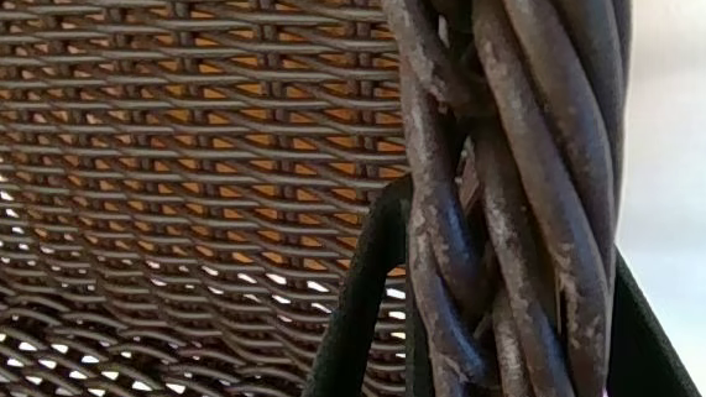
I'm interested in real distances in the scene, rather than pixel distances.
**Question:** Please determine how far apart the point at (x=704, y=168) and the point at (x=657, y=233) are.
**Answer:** About 3.4 cm

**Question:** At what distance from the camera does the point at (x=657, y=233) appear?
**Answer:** About 32.7 cm

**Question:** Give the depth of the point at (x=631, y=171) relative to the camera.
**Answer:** About 32.6 cm

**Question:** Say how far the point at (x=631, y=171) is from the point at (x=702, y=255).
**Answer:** About 4.5 cm

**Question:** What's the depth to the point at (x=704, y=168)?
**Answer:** About 30.9 cm

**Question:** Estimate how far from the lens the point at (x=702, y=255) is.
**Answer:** About 31.8 cm

